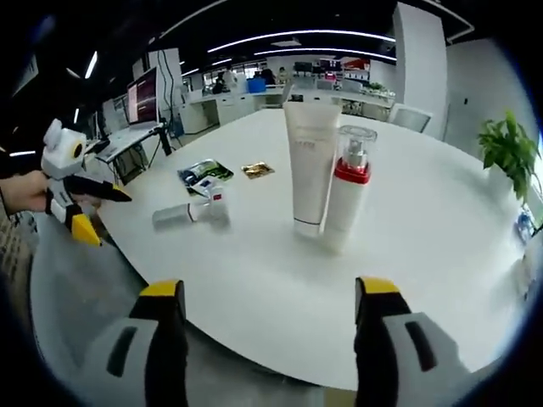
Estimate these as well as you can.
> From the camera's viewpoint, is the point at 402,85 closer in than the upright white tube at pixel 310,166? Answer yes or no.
No
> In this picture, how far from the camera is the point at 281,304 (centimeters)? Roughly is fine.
Depth: 19 cm.
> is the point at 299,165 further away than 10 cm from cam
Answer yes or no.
Yes
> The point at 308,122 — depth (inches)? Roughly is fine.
Approximately 7 in.
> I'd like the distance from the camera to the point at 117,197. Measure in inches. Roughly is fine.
Depth: 9 in.
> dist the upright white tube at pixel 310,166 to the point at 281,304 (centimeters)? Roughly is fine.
Estimated: 16 cm.
